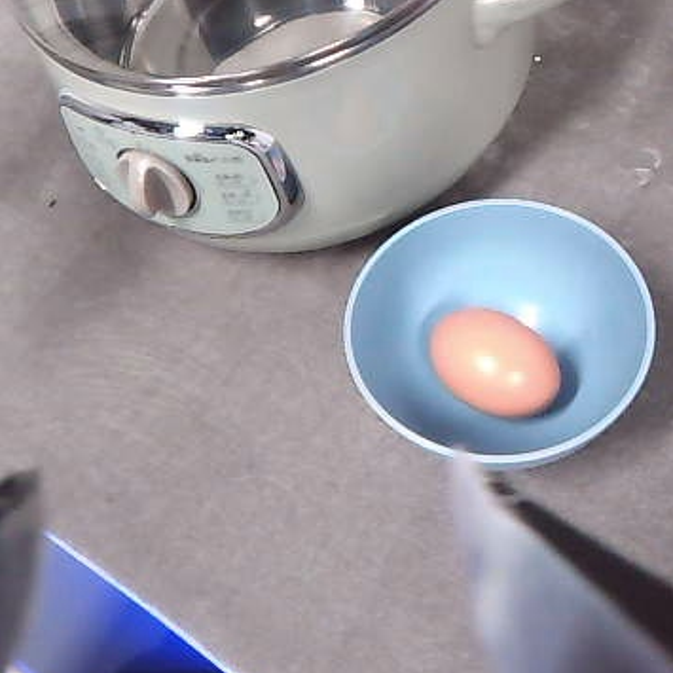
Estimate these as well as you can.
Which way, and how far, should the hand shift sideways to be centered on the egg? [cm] right 10.1
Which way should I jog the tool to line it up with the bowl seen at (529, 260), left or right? right
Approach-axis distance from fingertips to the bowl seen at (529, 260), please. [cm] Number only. 25.1
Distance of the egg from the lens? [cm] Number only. 35.8
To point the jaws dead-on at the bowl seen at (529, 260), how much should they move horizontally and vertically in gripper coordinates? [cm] right 12.3 / down 4.0
